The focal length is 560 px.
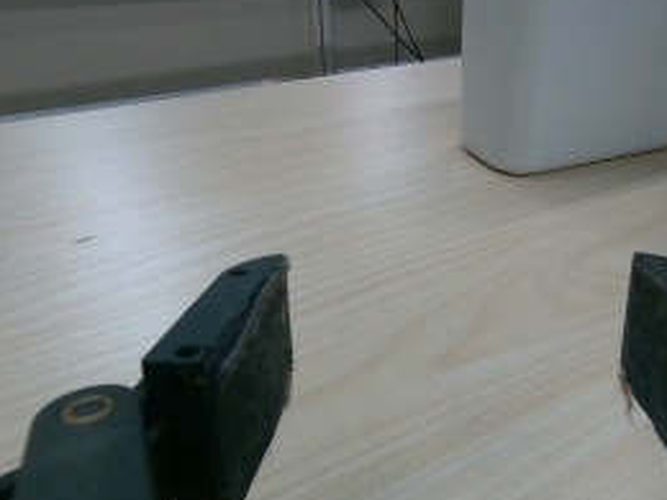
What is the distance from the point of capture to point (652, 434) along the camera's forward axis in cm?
15.5

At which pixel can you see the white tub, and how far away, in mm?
(583,60), 271 mm

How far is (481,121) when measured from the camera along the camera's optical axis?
31.0 cm

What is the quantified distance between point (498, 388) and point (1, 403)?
0.511 feet

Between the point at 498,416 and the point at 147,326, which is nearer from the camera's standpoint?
the point at 498,416

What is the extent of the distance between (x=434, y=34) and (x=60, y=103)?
3.475 ft

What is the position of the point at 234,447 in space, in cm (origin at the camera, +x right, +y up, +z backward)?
(-1.2, -2.6, -7.5)

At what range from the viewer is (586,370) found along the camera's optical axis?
0.586 ft

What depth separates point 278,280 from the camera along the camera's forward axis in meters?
0.09

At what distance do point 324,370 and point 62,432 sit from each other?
0.13 m

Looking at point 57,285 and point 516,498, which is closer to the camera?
point 516,498

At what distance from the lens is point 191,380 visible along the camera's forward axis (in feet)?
0.22

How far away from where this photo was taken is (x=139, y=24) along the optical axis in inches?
55.23

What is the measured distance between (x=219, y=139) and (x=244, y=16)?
1.25 meters

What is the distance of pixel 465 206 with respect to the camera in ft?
0.93

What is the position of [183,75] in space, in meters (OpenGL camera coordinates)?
(-0.379, 0.450, -1.506)

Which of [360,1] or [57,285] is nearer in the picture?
[57,285]

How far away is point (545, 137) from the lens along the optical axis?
0.29m
